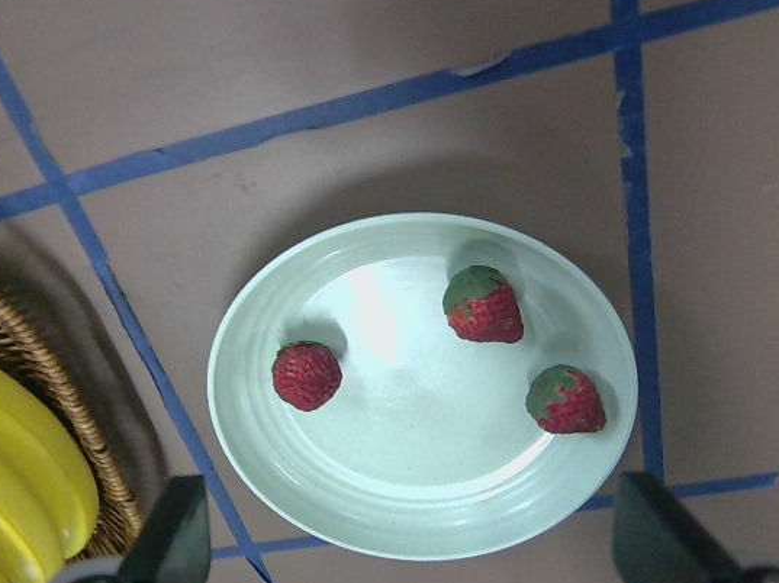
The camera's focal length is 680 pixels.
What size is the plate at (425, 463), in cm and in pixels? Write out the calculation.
True size ≈ 19.2 cm
Edges: (208, 386), (636, 386)
Apparent size = 636 − 208 = 428 px
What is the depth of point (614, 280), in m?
0.299
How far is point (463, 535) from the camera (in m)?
0.360
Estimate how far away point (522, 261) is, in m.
0.281
